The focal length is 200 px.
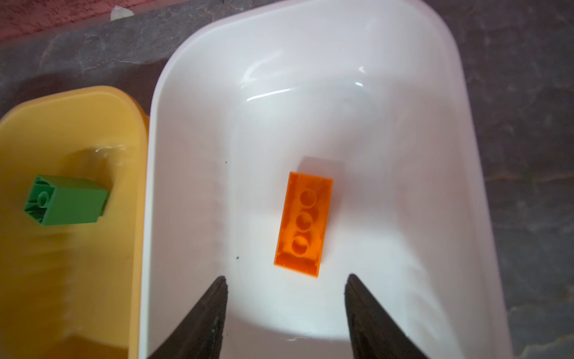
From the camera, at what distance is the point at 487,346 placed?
0.249 ft

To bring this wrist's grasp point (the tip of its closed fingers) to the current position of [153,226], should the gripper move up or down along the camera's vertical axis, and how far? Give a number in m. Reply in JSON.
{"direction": "up", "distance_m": 0.022}

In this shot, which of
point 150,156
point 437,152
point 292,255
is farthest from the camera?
point 292,255

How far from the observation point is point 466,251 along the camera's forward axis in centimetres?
8.4

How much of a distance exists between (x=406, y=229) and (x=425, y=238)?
1.9 centimetres

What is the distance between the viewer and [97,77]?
23.4 centimetres

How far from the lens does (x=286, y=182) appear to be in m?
0.16

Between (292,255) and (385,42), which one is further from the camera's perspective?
(292,255)

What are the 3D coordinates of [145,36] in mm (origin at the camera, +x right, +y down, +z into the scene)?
(-154, -143, 224)

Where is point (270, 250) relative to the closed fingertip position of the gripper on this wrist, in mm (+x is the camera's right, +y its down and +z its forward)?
(-9, 6, 65)

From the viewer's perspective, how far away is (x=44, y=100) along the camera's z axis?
149mm

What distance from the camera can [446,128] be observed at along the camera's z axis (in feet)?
0.30

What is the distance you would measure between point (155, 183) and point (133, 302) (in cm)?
6.2

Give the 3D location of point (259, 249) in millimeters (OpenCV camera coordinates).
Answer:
(-19, 56, 161)

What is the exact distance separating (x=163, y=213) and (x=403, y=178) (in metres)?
0.16

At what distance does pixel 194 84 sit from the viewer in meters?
0.14

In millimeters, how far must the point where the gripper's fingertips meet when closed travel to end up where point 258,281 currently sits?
73

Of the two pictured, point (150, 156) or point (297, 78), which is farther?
point (297, 78)

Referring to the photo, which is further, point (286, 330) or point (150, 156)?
point (286, 330)

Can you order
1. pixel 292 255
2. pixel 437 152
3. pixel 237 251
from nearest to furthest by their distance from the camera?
pixel 437 152 < pixel 292 255 < pixel 237 251

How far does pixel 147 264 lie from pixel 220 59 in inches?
4.92

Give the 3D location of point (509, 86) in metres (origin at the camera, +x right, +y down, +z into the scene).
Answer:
(0.156, -0.057, 0.138)

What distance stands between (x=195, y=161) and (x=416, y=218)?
15.3cm

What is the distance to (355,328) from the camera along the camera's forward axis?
7.8 centimetres

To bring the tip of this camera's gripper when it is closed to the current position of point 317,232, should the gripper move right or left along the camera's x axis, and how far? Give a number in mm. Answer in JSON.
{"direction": "right", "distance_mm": 25}

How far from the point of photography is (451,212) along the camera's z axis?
0.299 ft

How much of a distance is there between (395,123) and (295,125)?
2.88 inches
